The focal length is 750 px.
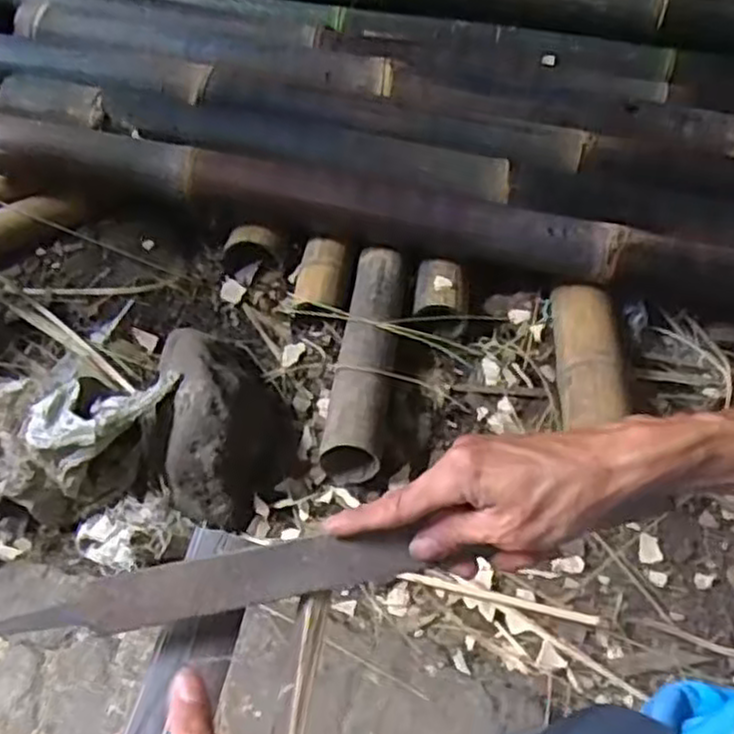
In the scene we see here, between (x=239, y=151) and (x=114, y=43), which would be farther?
(x=114, y=43)

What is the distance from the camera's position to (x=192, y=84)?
944mm

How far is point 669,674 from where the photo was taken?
0.681 meters

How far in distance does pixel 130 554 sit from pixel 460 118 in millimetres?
656

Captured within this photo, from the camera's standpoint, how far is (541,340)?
0.898 metres

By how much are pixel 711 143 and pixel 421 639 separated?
0.742 metres

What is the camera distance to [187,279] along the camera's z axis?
2.999 ft

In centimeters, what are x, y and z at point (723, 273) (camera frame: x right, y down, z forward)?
(40.5, -10.6, 85.5)

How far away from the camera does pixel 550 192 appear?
2.921 feet

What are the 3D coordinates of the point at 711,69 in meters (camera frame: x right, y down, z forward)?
(0.485, -0.419, 1.058)

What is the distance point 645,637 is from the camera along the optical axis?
2.305ft

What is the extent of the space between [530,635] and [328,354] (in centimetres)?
36.6

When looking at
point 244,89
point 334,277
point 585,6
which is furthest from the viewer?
point 585,6

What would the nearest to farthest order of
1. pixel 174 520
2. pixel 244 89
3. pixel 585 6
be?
1. pixel 174 520
2. pixel 244 89
3. pixel 585 6

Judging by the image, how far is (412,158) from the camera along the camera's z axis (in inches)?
36.29

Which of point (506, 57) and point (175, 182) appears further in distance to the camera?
point (506, 57)

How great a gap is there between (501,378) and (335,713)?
16.18 inches

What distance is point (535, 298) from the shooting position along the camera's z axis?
92.4cm

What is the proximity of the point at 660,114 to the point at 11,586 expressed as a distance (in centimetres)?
93.9

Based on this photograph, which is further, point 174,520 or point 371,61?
point 371,61

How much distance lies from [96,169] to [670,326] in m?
0.714

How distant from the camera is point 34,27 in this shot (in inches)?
39.43

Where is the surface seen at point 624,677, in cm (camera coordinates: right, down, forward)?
(23.3, 28.1, 68.1)
